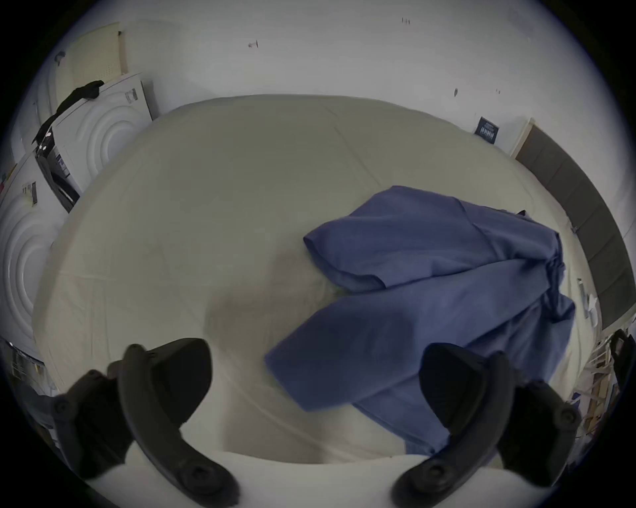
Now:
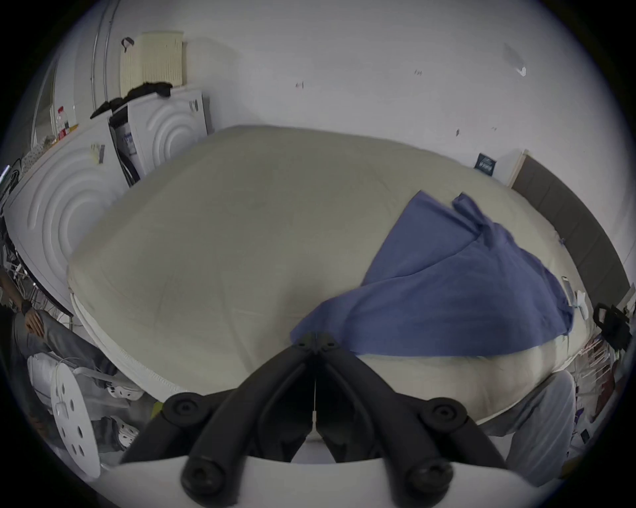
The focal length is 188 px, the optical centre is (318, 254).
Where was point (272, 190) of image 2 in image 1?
[169, 212]
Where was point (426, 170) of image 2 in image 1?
[424, 138]
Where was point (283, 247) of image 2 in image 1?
hidden
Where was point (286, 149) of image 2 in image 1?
[220, 127]
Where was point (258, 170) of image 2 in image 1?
[167, 173]
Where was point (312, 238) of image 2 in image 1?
[208, 336]
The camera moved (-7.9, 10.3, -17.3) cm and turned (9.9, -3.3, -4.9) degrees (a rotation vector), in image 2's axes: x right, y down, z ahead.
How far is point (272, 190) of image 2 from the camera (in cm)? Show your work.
Same point in image 1: (169, 212)
Lens distortion: too large to triangulate
Depth ~ 38.1 cm
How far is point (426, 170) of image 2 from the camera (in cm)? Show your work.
Same point in image 1: (424, 138)
Lens distortion: too large to triangulate
Depth ~ 57.8 cm
